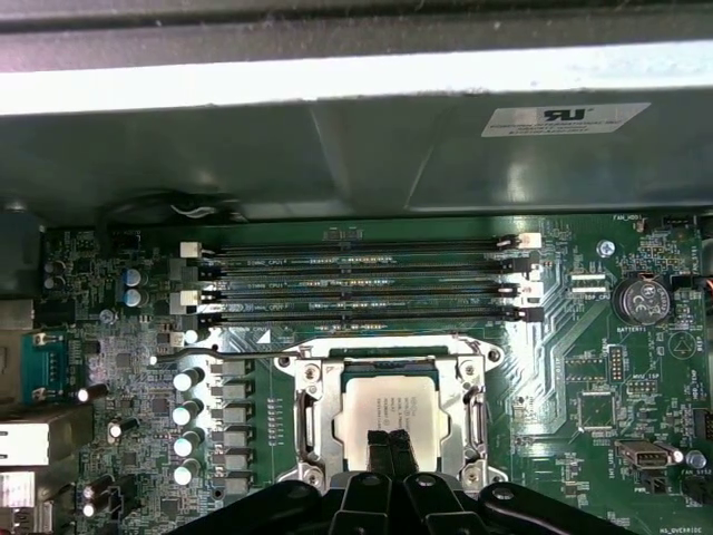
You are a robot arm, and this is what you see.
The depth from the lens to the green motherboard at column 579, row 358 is 7.7 inches.
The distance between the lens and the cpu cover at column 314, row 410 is 7.6 inches.
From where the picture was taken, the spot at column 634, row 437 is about 7.7 inches away.
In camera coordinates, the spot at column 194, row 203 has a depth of 7.0 inches.
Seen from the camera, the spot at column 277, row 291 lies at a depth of 7.9 inches.
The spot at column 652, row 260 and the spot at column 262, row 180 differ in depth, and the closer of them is the spot at column 262, row 180.
